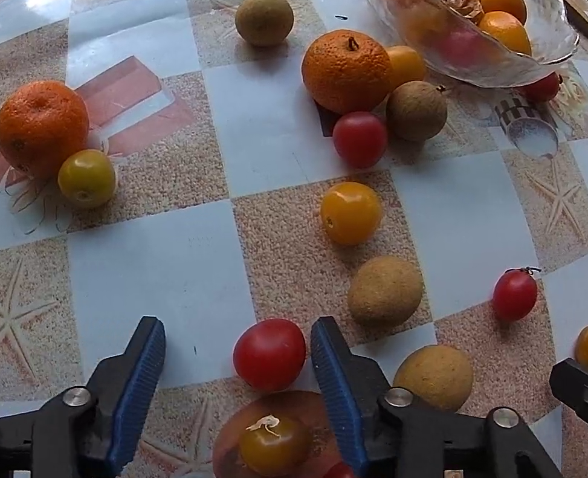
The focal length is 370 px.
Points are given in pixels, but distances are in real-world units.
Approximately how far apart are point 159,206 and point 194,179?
0.056ft

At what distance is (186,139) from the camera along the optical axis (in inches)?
5.52

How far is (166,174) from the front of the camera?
136 mm

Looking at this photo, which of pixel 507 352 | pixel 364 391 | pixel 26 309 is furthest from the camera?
pixel 507 352

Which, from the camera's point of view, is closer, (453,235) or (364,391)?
(364,391)

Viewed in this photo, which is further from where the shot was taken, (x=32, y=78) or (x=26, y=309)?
(x=32, y=78)

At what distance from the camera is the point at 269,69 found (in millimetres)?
154

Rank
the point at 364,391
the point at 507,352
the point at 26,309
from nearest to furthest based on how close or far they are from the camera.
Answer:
the point at 364,391, the point at 26,309, the point at 507,352

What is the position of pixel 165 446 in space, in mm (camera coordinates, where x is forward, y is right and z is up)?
(111, -43, -74)

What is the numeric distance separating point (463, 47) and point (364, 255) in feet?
0.318

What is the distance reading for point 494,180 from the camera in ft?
0.512

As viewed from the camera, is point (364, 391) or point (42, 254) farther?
point (42, 254)

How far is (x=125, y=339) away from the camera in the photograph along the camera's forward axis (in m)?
0.119

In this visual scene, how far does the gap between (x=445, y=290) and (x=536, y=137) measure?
0.359 feet

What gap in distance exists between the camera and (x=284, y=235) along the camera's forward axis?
0.136m

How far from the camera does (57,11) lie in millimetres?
151

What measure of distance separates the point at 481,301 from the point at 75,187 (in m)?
0.163

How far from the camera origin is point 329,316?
4.67 inches

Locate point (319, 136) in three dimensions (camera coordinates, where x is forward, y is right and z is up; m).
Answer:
(0.148, 0.011, 0.041)

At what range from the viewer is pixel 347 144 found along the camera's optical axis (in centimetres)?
13.4

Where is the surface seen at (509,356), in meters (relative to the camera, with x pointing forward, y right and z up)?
(0.137, 0.095, -0.050)

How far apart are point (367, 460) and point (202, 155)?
11.9 cm

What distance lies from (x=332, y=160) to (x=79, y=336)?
0.389 feet
